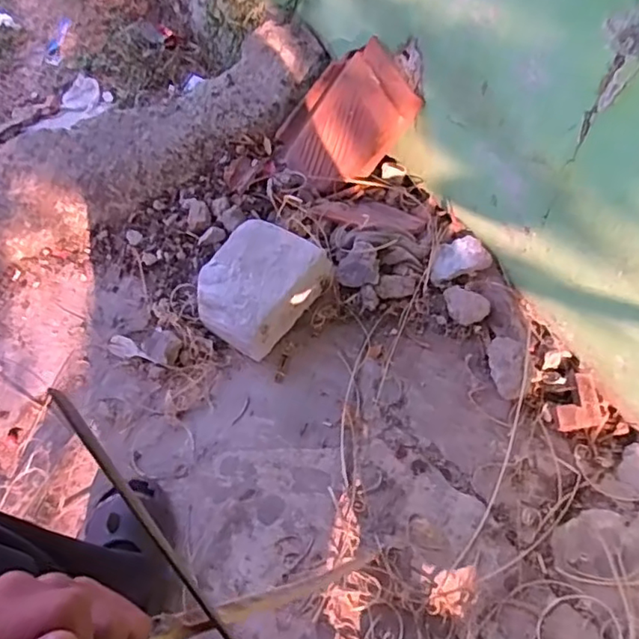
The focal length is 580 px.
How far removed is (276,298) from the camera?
41.18 inches

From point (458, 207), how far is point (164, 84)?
141.1 centimetres

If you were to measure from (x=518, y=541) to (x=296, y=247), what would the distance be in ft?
2.033

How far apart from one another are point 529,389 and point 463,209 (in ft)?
1.223

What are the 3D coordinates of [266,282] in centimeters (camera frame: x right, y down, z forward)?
(-9.6, -6.8, 106.5)

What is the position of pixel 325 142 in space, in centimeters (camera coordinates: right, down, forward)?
(1.4, -38.1, 125.6)

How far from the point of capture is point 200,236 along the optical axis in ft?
4.054

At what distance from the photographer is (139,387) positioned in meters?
1.072

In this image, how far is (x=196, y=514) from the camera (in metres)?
0.923

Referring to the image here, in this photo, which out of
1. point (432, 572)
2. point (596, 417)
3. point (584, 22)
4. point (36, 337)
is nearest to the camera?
point (584, 22)

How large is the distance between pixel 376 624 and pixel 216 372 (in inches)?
19.65

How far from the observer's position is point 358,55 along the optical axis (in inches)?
46.32

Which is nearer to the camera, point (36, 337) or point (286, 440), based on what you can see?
point (286, 440)

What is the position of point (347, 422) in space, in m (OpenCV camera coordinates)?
(0.049, 0.178, 1.008)

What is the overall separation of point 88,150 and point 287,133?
0.450 metres

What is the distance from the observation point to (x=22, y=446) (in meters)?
1.018

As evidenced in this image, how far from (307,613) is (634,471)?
56.0 cm

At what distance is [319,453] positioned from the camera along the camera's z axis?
3.213ft

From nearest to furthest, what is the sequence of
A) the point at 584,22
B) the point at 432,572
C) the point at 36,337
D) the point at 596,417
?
1. the point at 584,22
2. the point at 432,572
3. the point at 596,417
4. the point at 36,337

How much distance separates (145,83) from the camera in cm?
211.5

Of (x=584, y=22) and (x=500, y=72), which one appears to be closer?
(x=584, y=22)

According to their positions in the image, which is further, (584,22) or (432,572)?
(432,572)

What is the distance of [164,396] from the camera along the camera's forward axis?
1.057 meters
